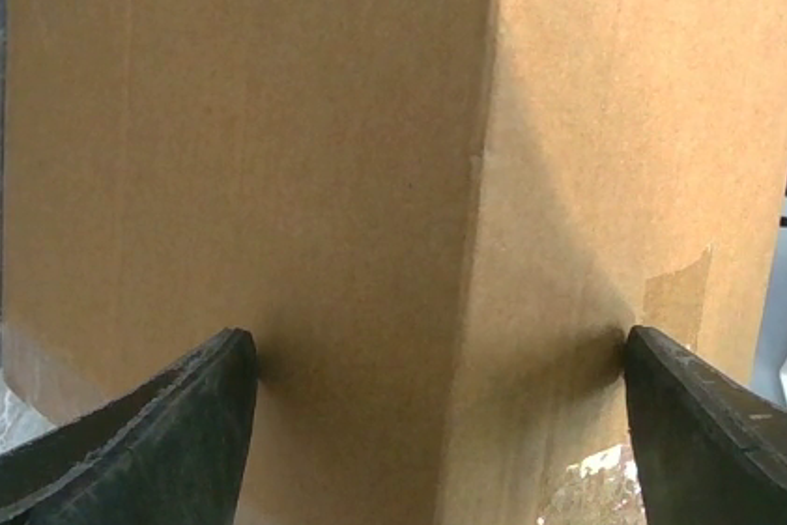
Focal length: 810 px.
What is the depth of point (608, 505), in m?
0.156
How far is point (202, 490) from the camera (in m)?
0.114
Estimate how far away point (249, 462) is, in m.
0.152
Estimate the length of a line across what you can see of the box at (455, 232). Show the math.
Actual size ≈ 21.3 cm
Endpoints: (5, 224), (775, 239)
Size in pixels = sqrt((775 - 5)^2 + (239 - 224)^2) = 770 px
